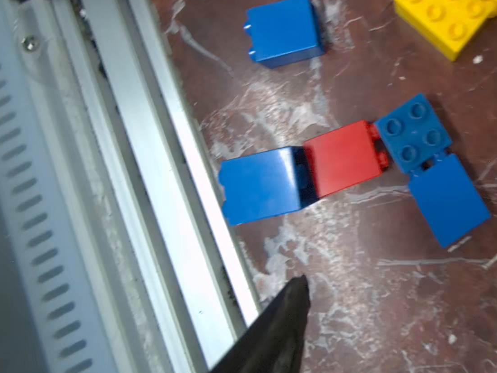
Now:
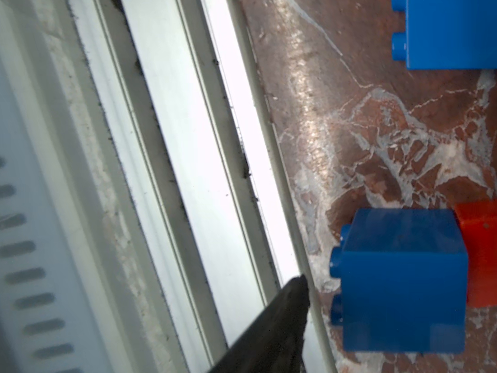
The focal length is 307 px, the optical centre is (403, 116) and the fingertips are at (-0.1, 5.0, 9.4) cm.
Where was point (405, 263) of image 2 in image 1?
[256, 160]
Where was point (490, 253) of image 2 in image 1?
[322, 158]
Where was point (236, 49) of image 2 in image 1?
[171, 83]
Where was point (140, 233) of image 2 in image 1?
[117, 209]
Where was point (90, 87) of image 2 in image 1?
[88, 122]
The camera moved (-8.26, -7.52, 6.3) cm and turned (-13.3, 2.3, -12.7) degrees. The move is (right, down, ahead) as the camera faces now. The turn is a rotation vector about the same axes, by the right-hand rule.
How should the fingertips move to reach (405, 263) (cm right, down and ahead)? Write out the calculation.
Same point in image 1: (256, 160)
Lens distortion: small
Corrected for the turn = (256, 160) rotated by (13.3, -2.3, 12.7) degrees = (241, 53)
Shift in y = 53 - 263 = -210 px
Pixels from centre = 53 - 116 = -63 px
Depth = (focal length · move down - pixels from centre · move ahead) / shift = (307 · (-7.52) - (-63) · 6.3) / (-210) = (-2308.64 - (-396.9)) / (-210) = -1911.74 / (-210) = 9.1 cm
Right of the camera ≈ 0.1 cm
Down from the camera ≈ 4.1 cm
From the fingertips = (right, down, depth) - fingertips = (0.1, 4.1, 9.1) - (-0.1, 5.0, 9.4) = (0.2, -0.9, -0.3) cm
Between the fingers? maybe
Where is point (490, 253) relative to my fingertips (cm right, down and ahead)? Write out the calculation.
Same point in image 1: (322, 158)
Lens distortion: small
Corrected for the turn = (322, 158) rotated by (13.3, -2.3, 12.7) degrees = (309, 67)
Shift in y = 67 - 253 = -186 px
Pixels from centre = 67 - 116 = -49 px
Depth = (focal length · move down - pixels from centre · move ahead) / shift = (307 · (-7.52) - (-49) · 6.3) / (-186) = (-2308.64 - (-308.7)) / (-186) = -1999.94 / (-186) = 10.8 cm
Right of the camera ≈ 3.1 cm
Down from the camera ≈ 4.5 cm
From the fingertips = (right, down, depth) - fingertips = (3.1, 4.5, 10.8) - (-0.1, 5.0, 9.4) = (3.2, -0.5, 1.4) cm
Between the fingers? maybe
